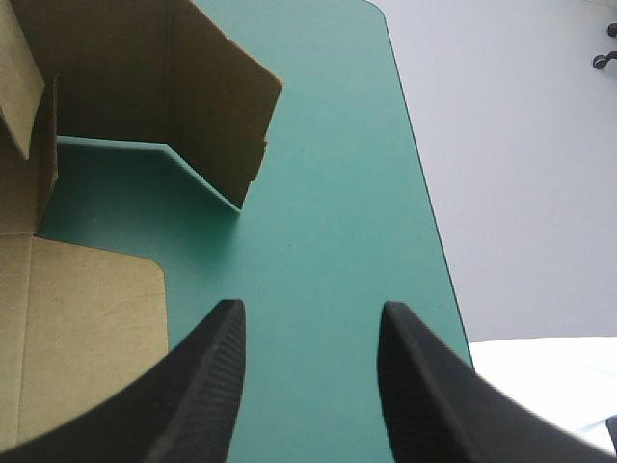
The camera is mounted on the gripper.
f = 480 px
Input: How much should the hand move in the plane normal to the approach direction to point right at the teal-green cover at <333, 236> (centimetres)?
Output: Right 2.1 centimetres, then down 10.2 centimetres
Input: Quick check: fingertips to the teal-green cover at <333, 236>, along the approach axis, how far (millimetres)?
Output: 289 millimetres
